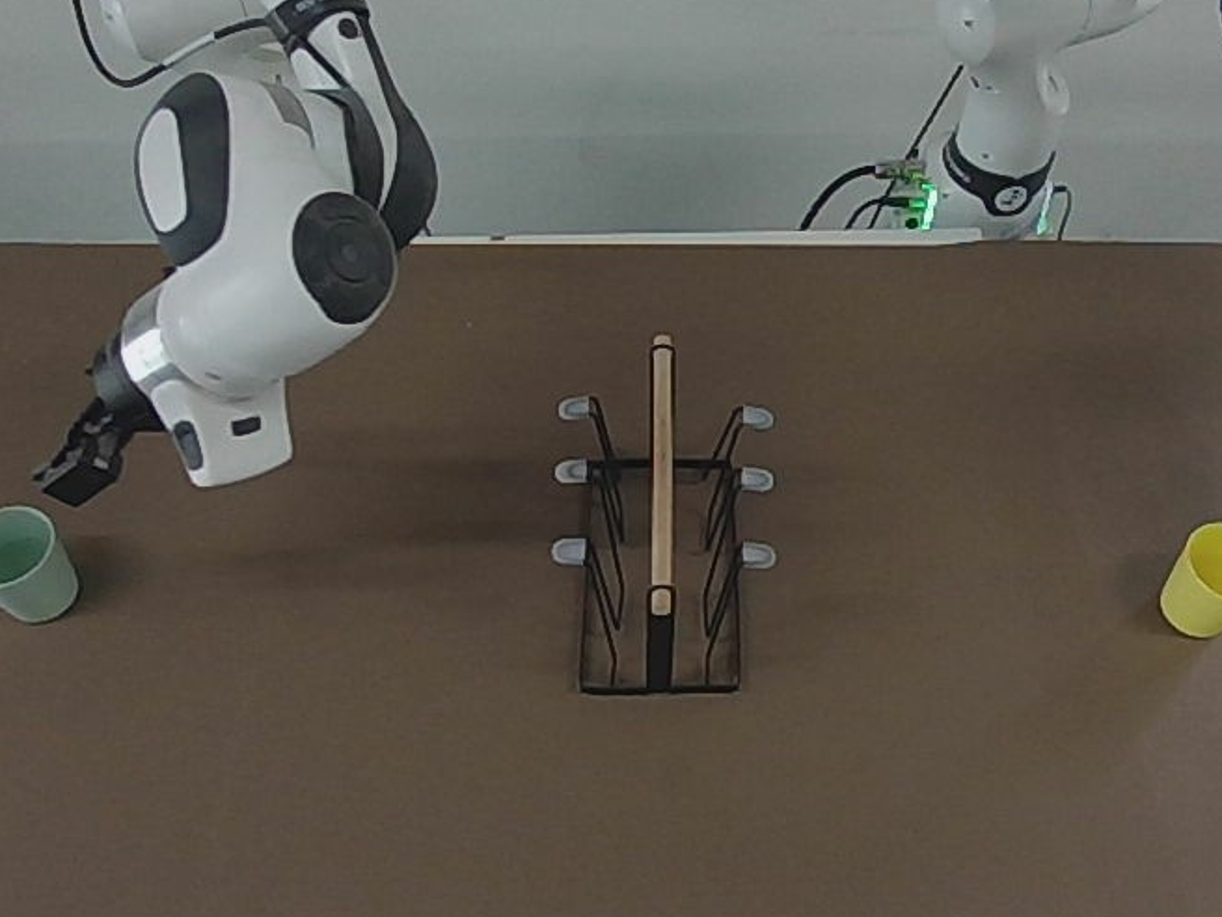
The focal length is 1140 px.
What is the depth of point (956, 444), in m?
1.100
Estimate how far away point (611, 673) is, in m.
0.946
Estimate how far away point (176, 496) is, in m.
1.047
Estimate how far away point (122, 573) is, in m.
0.992
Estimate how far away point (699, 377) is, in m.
1.139
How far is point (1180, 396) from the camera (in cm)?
113.2
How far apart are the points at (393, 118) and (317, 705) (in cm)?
47.7
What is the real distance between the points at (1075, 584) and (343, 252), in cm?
69.9
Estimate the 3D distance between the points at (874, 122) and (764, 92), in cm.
20.0
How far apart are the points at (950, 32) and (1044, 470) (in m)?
0.444
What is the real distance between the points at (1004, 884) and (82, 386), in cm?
94.4
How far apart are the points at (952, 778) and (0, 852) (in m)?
0.729
